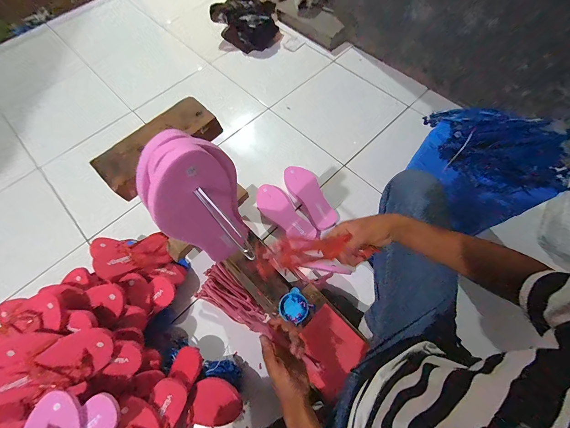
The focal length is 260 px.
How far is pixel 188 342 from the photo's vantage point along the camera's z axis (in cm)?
68.7

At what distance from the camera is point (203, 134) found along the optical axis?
0.947 ft

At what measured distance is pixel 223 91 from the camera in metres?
1.091

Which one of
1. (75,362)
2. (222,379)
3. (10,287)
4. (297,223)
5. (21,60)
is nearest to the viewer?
(75,362)

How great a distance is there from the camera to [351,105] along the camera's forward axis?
1122 mm

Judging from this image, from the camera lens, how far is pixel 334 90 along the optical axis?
112.5 cm

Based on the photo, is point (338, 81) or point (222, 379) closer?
point (222, 379)

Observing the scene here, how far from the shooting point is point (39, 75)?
117.0 centimetres

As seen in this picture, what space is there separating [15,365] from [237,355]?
0.440m

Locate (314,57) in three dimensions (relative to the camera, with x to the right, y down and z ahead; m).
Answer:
(0.134, -0.700, 1.162)

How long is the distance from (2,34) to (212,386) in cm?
256.3

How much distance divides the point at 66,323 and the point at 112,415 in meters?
0.199

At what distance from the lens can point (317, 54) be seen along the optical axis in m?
1.154

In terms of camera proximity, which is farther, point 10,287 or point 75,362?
point 10,287

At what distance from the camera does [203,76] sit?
105.5cm

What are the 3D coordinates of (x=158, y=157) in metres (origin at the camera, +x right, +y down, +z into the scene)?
(-0.118, -0.052, 0.242)

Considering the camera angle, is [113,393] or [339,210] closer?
[113,393]

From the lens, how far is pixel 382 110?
107.3 cm

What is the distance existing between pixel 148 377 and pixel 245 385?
22.4 centimetres

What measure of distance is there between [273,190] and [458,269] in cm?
53.8

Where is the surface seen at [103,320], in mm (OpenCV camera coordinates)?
(-399, 233, 569)

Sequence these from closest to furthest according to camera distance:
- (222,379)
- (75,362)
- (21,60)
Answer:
(75,362)
(222,379)
(21,60)

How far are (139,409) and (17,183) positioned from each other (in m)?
1.207
